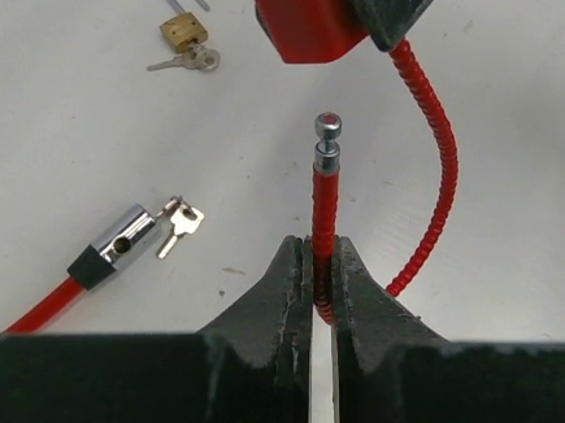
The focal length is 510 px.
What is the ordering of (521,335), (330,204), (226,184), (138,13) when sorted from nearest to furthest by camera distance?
(330,204)
(521,335)
(226,184)
(138,13)

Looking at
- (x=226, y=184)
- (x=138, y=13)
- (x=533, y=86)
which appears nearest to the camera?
(x=226, y=184)

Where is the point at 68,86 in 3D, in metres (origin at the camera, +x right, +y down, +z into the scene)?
(-0.167, -0.098, 0.406)

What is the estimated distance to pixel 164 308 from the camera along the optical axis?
13.42 inches

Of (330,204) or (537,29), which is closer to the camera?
(330,204)

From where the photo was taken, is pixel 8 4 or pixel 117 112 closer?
pixel 117 112

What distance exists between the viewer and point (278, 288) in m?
0.102

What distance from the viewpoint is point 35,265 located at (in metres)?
0.353

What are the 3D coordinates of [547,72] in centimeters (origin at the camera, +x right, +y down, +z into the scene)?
(22.6, -11.9, 41.0)

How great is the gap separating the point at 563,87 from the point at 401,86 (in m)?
0.138

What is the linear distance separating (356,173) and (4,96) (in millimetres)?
276

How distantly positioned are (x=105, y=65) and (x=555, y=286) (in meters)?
0.379

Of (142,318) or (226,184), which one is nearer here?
(142,318)

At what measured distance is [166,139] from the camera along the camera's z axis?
1.273ft

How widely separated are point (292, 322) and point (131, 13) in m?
0.415

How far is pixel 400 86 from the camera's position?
0.405 m

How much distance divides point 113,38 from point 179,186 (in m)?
0.149

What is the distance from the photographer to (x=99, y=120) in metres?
0.394

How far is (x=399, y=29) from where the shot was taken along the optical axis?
9.3 centimetres

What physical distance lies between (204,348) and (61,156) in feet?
1.262

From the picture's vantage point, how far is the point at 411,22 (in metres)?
0.095

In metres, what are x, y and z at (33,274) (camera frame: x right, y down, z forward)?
(-0.164, 0.041, 0.351)

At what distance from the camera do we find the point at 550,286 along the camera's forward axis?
34.2cm
